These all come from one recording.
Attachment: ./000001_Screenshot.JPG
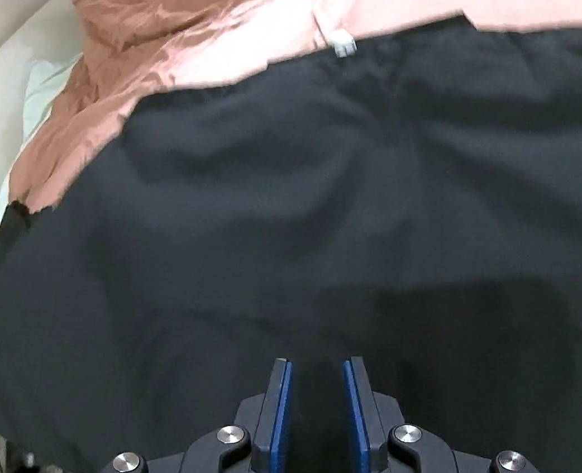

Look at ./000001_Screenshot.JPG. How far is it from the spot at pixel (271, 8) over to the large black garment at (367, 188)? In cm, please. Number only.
45.7
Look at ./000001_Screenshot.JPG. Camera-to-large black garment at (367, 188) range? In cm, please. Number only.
18.7
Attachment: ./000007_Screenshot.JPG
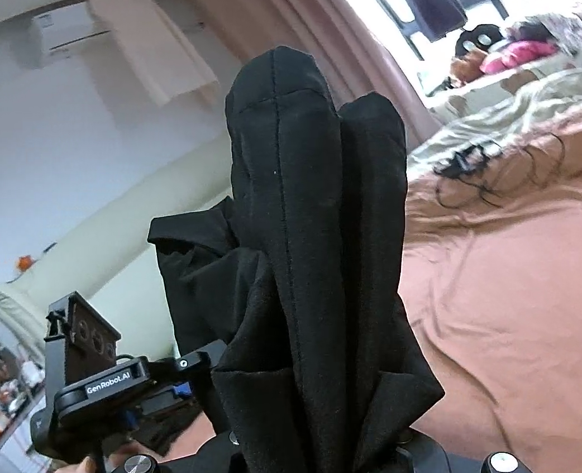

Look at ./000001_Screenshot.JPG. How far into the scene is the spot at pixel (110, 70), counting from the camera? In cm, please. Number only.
76.0
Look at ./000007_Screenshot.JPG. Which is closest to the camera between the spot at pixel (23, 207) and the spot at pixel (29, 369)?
spot at pixel (29, 369)
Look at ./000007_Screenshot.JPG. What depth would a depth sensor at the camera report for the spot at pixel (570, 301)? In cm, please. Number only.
37.4
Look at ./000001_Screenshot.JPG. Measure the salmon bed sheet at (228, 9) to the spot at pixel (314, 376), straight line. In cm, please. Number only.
67.9
